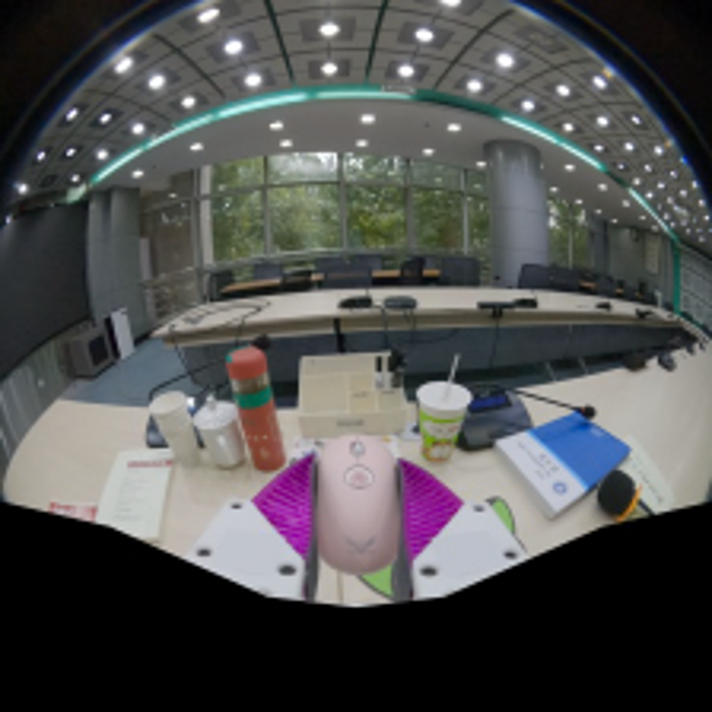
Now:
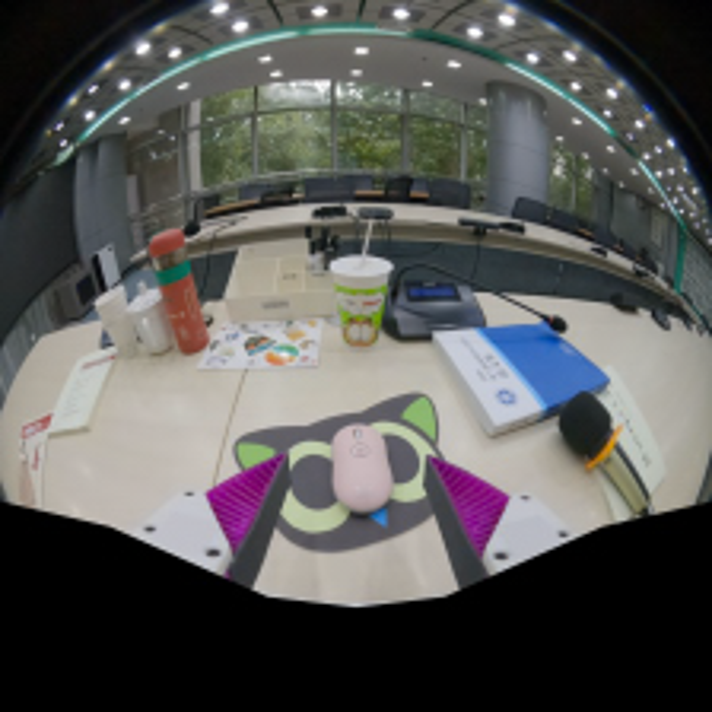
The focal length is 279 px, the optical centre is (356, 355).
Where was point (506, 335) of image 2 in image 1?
[551, 432]
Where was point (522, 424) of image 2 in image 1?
[572, 504]
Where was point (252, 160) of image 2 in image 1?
[264, 236]
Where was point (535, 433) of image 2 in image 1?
[581, 508]
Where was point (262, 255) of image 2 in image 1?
[327, 369]
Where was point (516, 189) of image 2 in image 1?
[520, 255]
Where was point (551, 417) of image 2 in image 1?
[591, 493]
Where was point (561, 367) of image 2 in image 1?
[594, 450]
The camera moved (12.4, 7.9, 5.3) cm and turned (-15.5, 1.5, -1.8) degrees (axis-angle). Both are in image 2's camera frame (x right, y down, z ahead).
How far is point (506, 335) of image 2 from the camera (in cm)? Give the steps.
In image 1: (551, 432)
Lens distortion: too large to triangulate
Estimated depth ≈ 44.4 cm
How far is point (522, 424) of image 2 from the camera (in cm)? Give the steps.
In image 1: (572, 504)
Lens distortion: too large to triangulate
Estimated depth ≈ 30.6 cm
